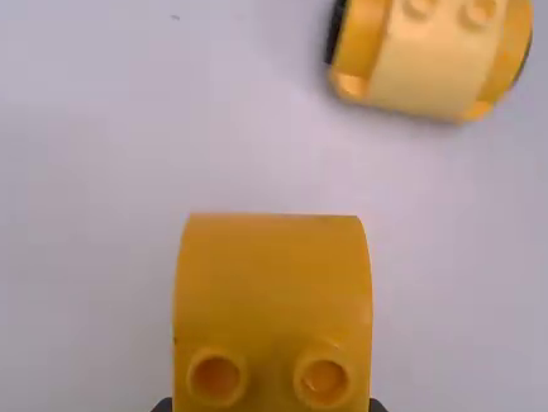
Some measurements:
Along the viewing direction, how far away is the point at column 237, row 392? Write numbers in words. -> Seven centimetres
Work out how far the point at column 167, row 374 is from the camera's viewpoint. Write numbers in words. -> Eighteen centimetres
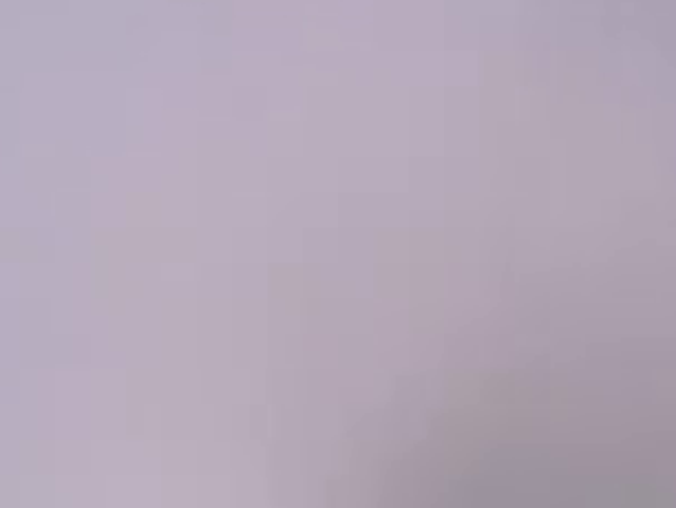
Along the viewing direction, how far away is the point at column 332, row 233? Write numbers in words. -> Twenty-eight centimetres
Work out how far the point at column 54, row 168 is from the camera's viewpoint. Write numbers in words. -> Thirty centimetres
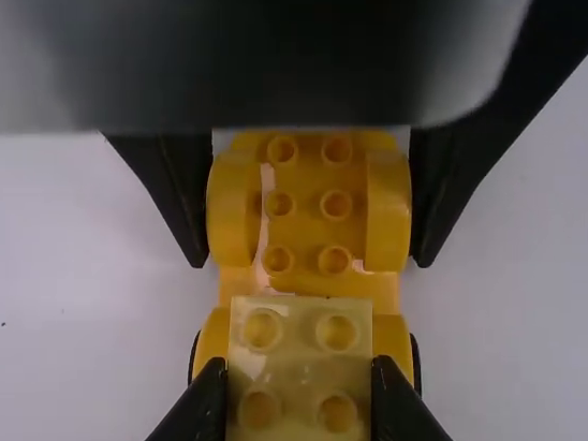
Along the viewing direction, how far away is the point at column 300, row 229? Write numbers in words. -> Twelve centimetres
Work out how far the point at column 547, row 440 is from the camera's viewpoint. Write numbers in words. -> Twelve centimetres
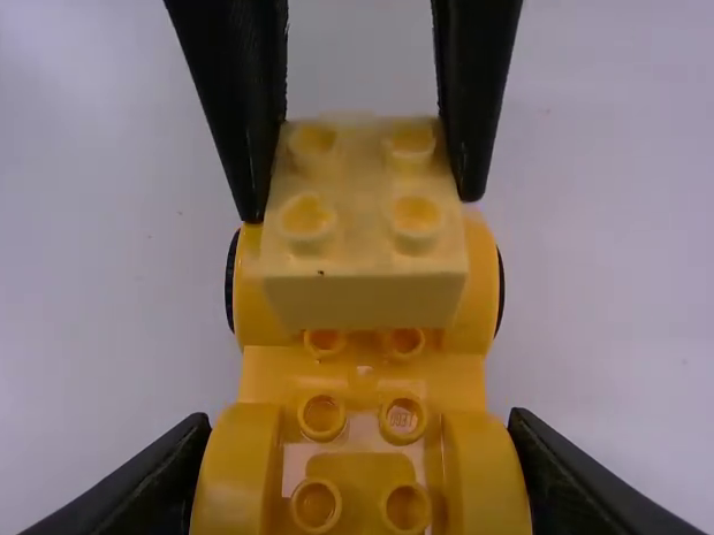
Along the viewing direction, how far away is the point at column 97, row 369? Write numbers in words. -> Eleven centimetres
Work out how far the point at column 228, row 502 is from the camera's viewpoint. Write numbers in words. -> Seven centimetres
